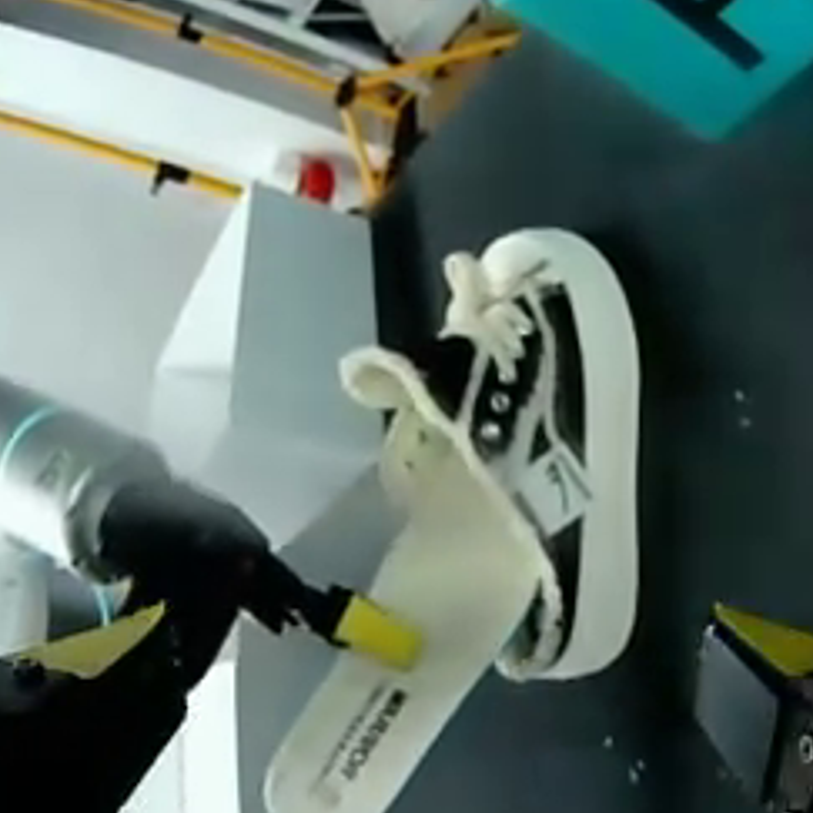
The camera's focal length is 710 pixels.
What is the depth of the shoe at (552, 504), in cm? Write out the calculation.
Physical size ~ 23.2 cm
Edges: (452, 259), (614, 656)
Apparent size = sqrt((614 - 452)**2 + (656 - 259)**2) = 429 px
Distance = focal length * physical size / apparent size = 710 * 23.2 / 429 = 38.4 cm
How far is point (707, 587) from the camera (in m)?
0.30
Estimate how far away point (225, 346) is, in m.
0.90
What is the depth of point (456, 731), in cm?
43.3
